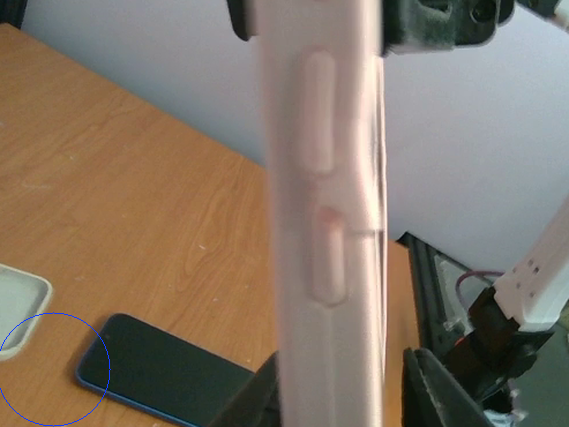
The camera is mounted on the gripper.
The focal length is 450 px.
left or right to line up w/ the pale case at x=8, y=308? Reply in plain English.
Left, I think.
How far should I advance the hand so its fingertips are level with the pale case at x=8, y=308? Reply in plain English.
0.206 meters more.
